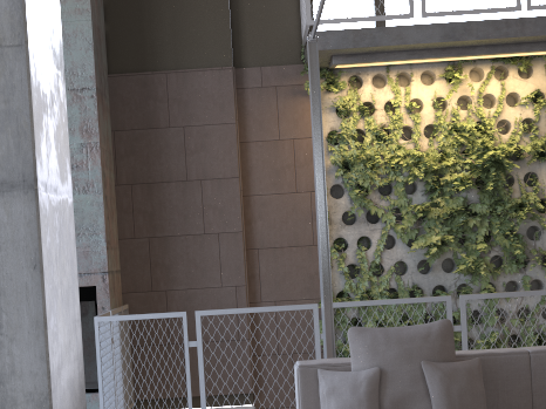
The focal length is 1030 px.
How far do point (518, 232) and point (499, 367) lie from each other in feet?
14.9

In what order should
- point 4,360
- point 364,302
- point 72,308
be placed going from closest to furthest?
point 4,360
point 72,308
point 364,302

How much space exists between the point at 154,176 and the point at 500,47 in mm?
3292

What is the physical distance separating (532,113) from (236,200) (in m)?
2.92

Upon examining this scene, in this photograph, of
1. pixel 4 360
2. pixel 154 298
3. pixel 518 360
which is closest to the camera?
pixel 4 360

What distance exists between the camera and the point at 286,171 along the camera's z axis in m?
9.68

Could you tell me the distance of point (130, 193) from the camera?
375 inches

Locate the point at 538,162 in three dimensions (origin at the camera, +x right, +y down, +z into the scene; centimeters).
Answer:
(250, -39, 987)

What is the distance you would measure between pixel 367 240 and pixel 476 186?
3.74 feet

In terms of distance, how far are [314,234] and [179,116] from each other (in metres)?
1.67

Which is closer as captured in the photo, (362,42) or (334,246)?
(362,42)

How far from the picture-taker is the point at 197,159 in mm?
9552

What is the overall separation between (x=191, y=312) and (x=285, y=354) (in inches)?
38.3

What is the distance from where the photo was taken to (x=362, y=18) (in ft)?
29.2

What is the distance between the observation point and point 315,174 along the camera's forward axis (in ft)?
21.2

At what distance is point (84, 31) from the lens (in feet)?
28.8

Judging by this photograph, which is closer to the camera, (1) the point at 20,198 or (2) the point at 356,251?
(1) the point at 20,198

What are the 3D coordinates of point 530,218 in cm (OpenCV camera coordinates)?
(242, 14, 981)

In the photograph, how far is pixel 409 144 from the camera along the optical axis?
388 inches

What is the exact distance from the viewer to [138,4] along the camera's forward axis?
9.63m

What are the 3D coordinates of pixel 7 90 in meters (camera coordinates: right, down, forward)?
(-0.67, -0.28, 2.58)

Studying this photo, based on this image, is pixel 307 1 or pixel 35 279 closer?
pixel 35 279

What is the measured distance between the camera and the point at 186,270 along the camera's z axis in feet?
31.2
